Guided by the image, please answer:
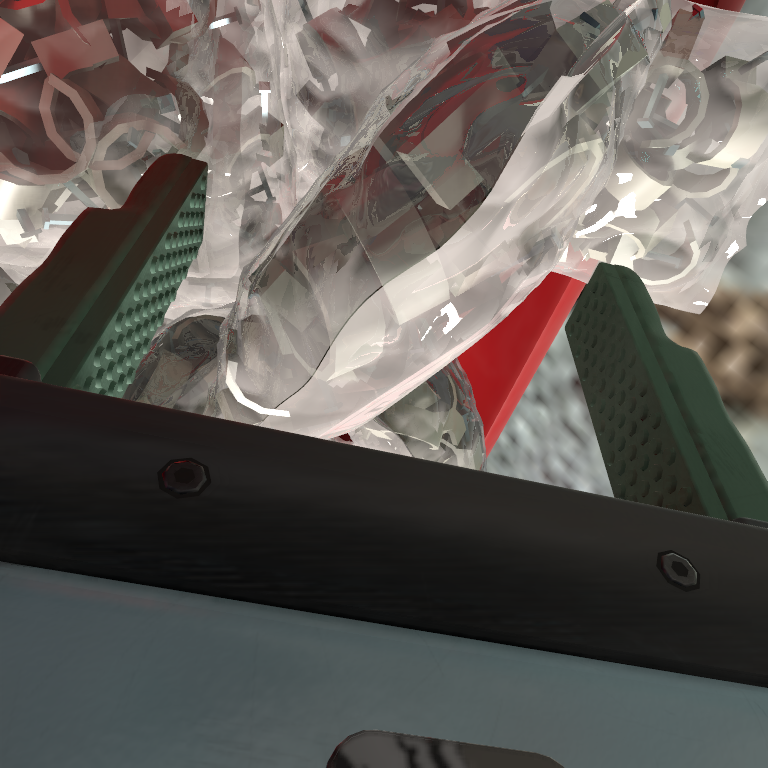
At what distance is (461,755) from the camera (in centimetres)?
4.6

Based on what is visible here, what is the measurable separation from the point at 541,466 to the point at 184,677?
0.37 metres

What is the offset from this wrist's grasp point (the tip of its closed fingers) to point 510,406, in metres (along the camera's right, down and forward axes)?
(0.063, 0.043, 0.193)

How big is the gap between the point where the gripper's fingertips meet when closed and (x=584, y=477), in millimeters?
263

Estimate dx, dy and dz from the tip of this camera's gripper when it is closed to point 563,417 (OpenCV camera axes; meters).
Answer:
(0.098, 0.050, 0.217)

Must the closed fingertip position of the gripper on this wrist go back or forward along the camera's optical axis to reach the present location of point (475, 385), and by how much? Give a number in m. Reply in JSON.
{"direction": "forward", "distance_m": 0.199}

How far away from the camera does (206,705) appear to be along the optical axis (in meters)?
0.04

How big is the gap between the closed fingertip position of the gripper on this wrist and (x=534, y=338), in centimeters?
16.7

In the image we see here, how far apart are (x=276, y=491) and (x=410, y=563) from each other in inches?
0.56

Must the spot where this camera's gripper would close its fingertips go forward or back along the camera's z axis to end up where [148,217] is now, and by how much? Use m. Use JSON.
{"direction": "back", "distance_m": 0.036}

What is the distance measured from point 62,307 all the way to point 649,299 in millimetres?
114

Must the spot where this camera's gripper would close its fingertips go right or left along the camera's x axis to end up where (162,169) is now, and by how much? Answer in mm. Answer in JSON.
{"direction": "left", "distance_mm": 48}

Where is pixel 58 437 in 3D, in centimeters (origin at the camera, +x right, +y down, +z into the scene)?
(-3.0, 0.5, 6.0)

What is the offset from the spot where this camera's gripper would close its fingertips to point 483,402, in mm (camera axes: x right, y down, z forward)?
(50, 41, 199)

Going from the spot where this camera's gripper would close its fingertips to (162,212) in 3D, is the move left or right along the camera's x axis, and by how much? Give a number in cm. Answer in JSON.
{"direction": "left", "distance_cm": 4.4}

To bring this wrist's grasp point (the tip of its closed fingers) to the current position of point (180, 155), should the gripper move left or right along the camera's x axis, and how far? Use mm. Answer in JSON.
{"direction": "left", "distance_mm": 46}

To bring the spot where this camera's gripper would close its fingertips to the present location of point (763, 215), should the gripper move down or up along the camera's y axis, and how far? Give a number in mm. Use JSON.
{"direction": "up", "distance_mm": 31}

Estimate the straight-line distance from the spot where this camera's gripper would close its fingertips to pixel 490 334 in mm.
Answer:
182

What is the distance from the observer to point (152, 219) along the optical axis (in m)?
0.12

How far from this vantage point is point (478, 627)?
2.20 inches
